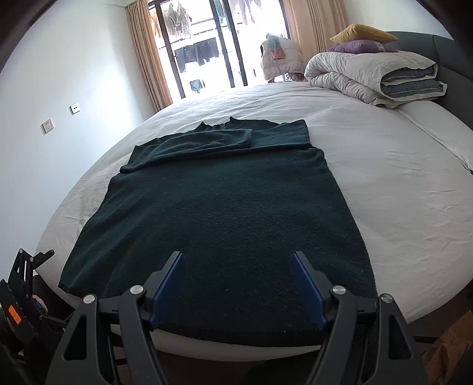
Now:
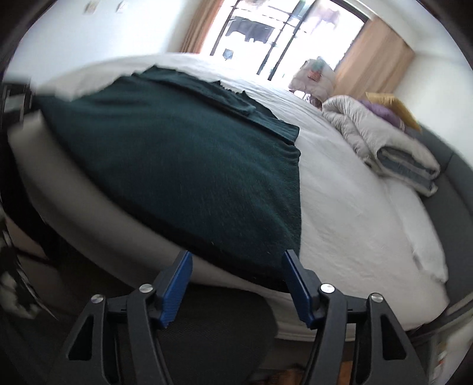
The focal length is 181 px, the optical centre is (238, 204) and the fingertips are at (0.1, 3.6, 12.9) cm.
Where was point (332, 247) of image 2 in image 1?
[406, 244]
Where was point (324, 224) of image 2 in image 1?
[388, 223]
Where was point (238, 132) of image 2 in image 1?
[252, 173]
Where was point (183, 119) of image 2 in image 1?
[190, 197]
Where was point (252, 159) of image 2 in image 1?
[282, 198]
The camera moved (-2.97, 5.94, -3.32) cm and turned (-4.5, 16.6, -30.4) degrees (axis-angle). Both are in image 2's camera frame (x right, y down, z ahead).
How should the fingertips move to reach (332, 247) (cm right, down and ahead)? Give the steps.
Same point in image 1: (406, 244)
Lens distortion: too large to triangulate
Depth ≈ 23.5 cm
Right of the camera ≈ 14.0 cm
Down from the camera ≈ 6.3 cm
From the fingertips = (right, down, depth) - fingertips = (14.0, 6.3, 23.5) - (0.1, 3.6, 12.9) = (13.9, 2.7, 10.6) cm
Between the fingers? no
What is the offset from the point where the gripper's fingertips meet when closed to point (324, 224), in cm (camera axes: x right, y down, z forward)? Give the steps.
Same point in image 1: (388, 223)
Lens distortion: too large to triangulate
Depth ≈ 26.0 cm
Right of the camera ≈ 13.6 cm
Down from the camera ≈ 3.1 cm
From the fingertips = (right, down, depth) - fingertips = (13.6, 3.1, 26.0) - (0.1, 3.6, 12.9) = (13.5, -0.5, 13.1) cm
Between the fingers? no
